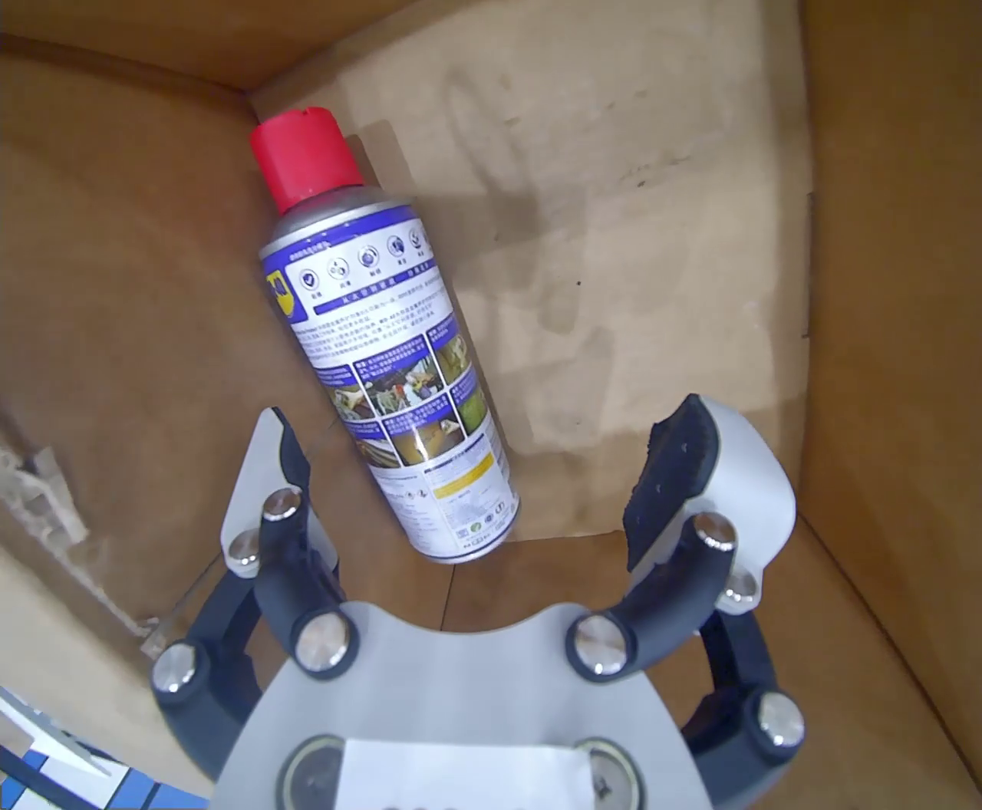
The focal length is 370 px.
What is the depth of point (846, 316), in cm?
13.5
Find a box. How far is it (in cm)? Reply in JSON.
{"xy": [652, 191], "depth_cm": 14.7}
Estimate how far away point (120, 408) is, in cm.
8.8
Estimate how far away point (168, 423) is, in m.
0.099
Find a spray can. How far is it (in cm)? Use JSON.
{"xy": [383, 353], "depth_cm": 13.1}
